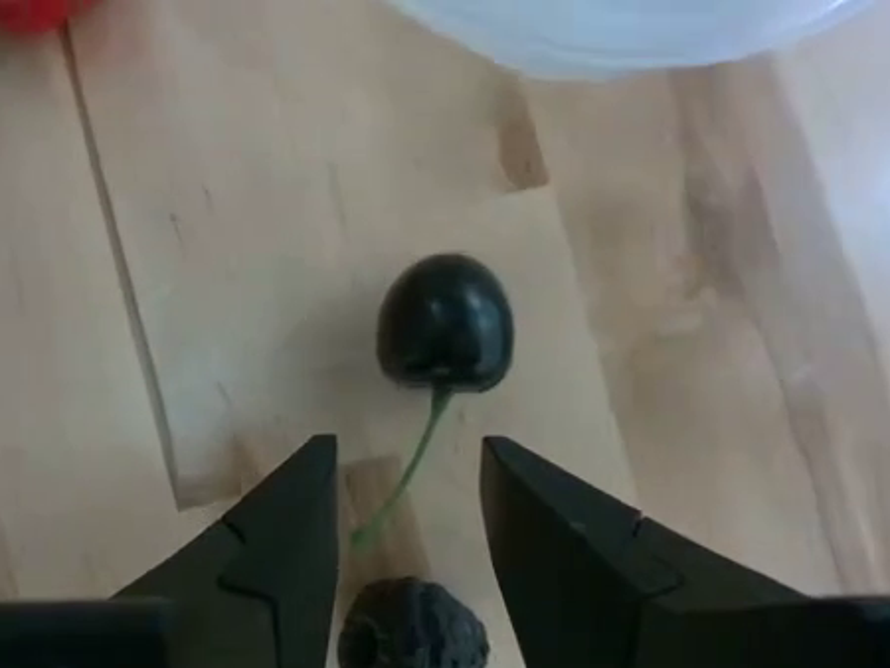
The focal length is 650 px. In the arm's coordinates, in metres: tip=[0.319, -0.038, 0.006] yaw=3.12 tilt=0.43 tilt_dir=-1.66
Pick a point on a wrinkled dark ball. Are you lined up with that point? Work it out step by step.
Wrinkled dark ball: at (410, 647)
Going straight down, the gripper lands at: (417, 455)
Error right in the picture ≈ -0.003 m
Error up in the picture ≈ -0.030 m
Picture right, in the arm's axes = (cos(yaw), sin(yaw)) = (cos(3.12), sin(3.12)) = (-1.000, 0.022)
Picture up, in the arm's axes = (-sin(yaw), cos(yaw)) = (-0.022, -1.000)
Move = error right · picture right + error up · picture up = -0.003 · (-1.000, 0.022) + (-0.030) · (-0.022, -1.000) = (0.004, 0.030) m
New position = tip + move = (0.319, -0.038) + (0.004, 0.030) = (0.323, -0.008) m
Length of the move = √(0.004² + 0.030²) = 0.030 m
Lined up (within 0.02 m)? 0.030 ≥ 0.02, so no
